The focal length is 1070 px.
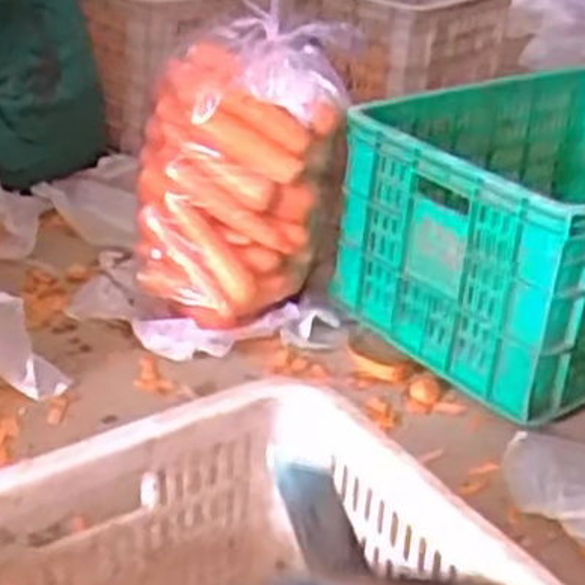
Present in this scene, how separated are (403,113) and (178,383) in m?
0.427

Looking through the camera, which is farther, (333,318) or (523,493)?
(333,318)

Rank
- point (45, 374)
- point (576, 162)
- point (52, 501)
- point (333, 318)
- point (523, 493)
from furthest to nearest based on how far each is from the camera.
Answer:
1. point (576, 162)
2. point (333, 318)
3. point (45, 374)
4. point (523, 493)
5. point (52, 501)

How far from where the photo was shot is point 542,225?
1061mm

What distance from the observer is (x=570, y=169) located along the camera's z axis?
1519 millimetres

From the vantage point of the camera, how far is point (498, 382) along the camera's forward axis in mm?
1160

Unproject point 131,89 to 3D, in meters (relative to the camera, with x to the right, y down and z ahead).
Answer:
(-0.252, -0.319, 1.665)

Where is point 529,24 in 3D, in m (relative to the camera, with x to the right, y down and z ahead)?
(0.557, -0.630, 2.506)

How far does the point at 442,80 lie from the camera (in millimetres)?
1911

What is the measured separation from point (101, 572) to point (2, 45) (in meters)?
0.933

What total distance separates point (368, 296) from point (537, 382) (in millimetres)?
248

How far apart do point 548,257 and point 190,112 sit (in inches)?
17.14

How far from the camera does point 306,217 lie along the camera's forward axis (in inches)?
48.96

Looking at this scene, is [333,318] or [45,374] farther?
[333,318]

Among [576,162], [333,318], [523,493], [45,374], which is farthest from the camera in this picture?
[576,162]

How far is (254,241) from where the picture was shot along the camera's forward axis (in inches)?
48.85

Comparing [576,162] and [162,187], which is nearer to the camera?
[162,187]

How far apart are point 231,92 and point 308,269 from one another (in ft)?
0.754

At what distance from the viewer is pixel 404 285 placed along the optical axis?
1.249 metres

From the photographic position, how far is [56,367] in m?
1.191

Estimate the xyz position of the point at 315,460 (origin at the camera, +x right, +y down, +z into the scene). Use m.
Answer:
(0.015, 0.109, 0.710)

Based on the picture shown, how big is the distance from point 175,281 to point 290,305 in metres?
0.139

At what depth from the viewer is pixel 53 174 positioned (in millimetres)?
1542
